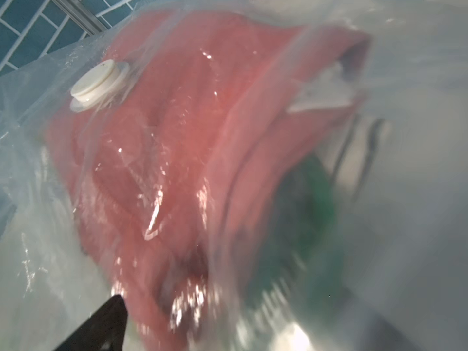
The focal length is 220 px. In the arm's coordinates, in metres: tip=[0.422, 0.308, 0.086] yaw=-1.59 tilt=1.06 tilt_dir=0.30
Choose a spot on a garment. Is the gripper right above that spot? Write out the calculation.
Garment: pixel (172, 164)
Going straight down, the gripper lands at: (281, 303)
Gap right in the image ≈ -0.029 m
Gap up in the image ≈ 0.063 m
Image right, in the arm's axes = (cos(yaw), sin(yaw)) = (cos(-1.59), sin(-1.59)) = (-0.019, -1.000)
Image up, in the arm's axes = (-sin(yaw), cos(yaw)) = (1.000, -0.019)
Move = gap right * image right + gap up * image up = -0.029 * (-0.019, -1.000) + 0.063 * (1.000, -0.019) = (0.064, 0.028) m
Goal = tip + move = (0.422, 0.308) + (0.064, 0.028) = (0.486, 0.336) m
Distance to move = sqrt(0.064^2 + 0.028^2) = 0.070 m
Lined up (within 0.02 m)? 0.070 >= 0.02, so no
